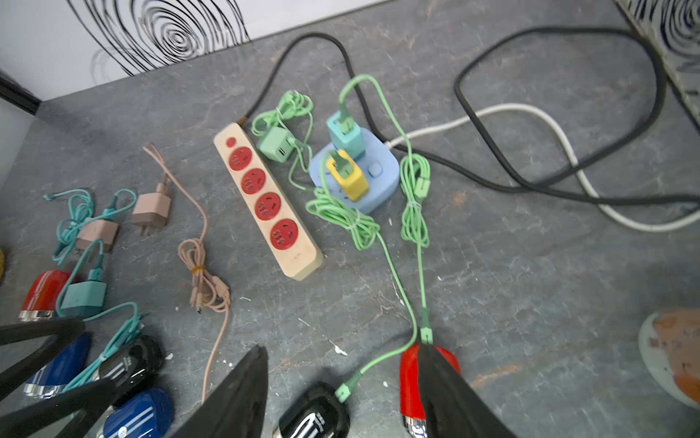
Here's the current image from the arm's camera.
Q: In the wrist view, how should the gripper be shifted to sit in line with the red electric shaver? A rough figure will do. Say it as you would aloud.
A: right: sixty-one millimetres / down: one hundred thirty-eight millimetres
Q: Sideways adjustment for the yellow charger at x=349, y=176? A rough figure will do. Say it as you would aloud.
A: right: five millimetres
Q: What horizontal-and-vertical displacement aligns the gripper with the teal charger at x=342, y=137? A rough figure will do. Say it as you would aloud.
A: left: two millimetres / up: forty-one millimetres
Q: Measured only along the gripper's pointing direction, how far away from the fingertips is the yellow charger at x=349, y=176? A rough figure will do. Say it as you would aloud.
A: one hundred eighty-one millimetres
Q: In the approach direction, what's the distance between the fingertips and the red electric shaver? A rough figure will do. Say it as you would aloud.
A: seventy-five millimetres
